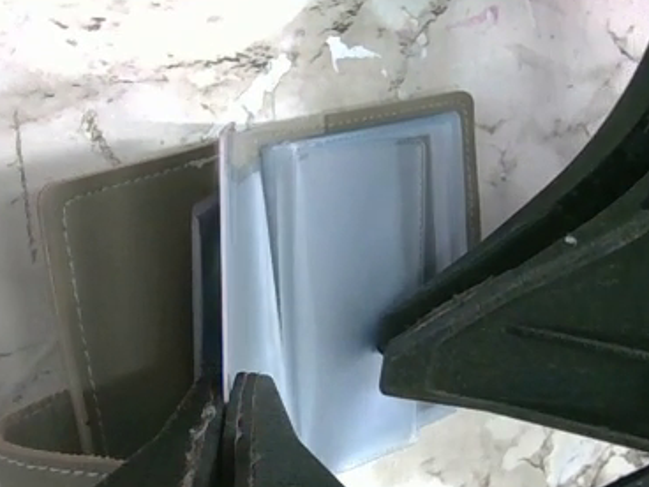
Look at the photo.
Query: Work out how far the spot at pixel (318, 353) is from the camera's viewpoint.
Result: 20.8 centimeters
Query: Quick one: how much further out is the spot at pixel (392, 52) than the spot at pixel (14, 302)?
Result: 6.7 centimeters
Query: I'm wondering how far the spot at pixel (401, 237) is from the spot at pixel (529, 126).
Result: 8.5 centimeters
Query: What's the distance to the spot at pixel (545, 177) from the camera position?
Result: 29.1 centimeters
